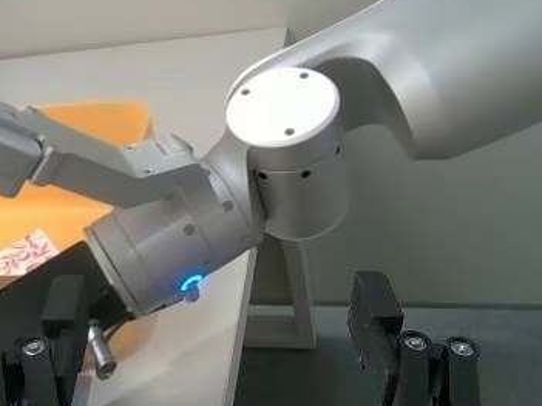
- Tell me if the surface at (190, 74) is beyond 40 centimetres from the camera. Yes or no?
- yes
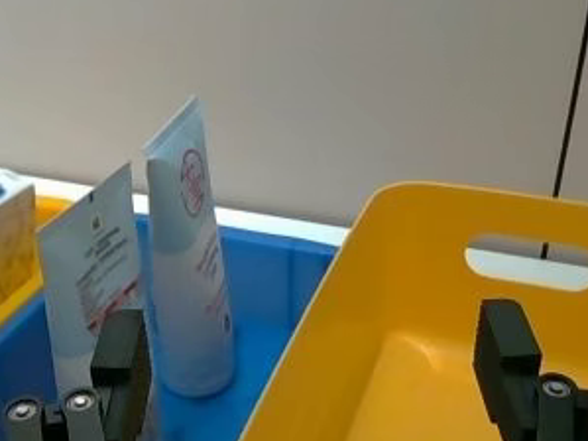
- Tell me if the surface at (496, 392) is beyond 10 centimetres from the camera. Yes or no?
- yes
